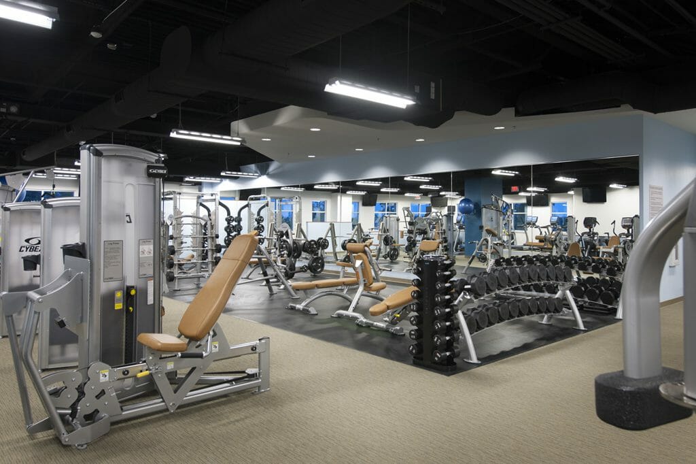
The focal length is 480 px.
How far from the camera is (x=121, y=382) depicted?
2969 mm

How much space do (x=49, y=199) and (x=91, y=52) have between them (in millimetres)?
3371

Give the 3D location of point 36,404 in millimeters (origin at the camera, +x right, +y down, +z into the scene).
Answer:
(-1987, 1099, 3090)

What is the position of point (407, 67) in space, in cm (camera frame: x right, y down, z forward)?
(71, -195, 576)

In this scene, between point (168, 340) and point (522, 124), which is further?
point (522, 124)

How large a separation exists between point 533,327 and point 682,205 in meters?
4.97

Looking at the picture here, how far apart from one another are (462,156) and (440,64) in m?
2.22

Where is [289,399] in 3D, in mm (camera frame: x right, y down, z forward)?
(-381, 1099, 3178)

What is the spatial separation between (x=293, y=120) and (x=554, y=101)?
151 inches

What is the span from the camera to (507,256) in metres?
8.08

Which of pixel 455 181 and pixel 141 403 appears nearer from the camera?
pixel 141 403

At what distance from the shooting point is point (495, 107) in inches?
263

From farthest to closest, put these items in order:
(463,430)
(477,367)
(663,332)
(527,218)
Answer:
(527,218) → (663,332) → (477,367) → (463,430)

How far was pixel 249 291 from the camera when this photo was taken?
8023mm

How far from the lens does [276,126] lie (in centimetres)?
812

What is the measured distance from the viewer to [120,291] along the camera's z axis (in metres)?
3.16

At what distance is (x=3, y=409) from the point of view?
2.98m

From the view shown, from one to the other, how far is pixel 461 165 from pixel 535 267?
373 centimetres

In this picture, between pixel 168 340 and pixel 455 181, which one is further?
pixel 455 181

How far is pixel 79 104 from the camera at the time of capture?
955 cm

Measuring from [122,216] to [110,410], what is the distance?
47.1 inches

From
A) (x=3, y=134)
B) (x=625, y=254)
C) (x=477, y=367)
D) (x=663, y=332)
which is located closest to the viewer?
(x=477, y=367)

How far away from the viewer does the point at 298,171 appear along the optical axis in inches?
473
